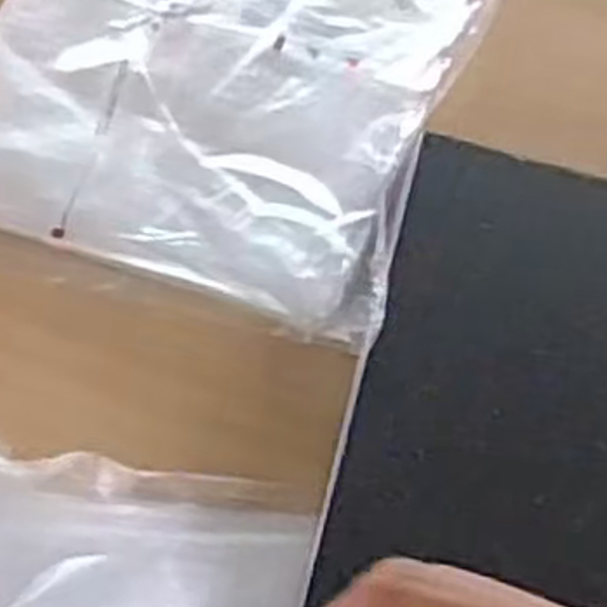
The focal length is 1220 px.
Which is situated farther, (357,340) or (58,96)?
(58,96)

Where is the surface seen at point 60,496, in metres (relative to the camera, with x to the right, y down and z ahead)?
(-0.097, 0.077, 0.477)

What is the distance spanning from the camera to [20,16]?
603 millimetres

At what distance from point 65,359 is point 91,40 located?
175mm

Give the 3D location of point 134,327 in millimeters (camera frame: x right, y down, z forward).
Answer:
(-72, 10, 515)

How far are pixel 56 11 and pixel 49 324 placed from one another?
0.589 ft

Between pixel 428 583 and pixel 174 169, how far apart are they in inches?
12.95

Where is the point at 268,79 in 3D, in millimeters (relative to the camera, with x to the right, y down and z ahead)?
(-17, -110, 597)

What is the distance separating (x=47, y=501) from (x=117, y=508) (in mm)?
28

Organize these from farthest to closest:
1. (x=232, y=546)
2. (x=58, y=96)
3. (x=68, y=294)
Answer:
(x=58, y=96) → (x=68, y=294) → (x=232, y=546)

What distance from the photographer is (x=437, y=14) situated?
62.2cm

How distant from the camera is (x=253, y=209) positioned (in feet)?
1.811

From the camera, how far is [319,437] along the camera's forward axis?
1.618 ft

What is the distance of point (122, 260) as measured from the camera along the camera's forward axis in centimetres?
53.1

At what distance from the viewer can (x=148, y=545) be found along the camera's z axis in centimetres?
46.6

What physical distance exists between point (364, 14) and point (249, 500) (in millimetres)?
264

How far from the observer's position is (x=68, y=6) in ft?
1.983

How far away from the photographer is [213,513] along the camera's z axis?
48.3 centimetres

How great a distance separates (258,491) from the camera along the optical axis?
488 millimetres

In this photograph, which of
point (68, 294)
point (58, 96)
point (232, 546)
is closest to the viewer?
point (232, 546)

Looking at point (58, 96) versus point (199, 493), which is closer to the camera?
point (199, 493)

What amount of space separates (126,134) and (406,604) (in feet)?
1.150
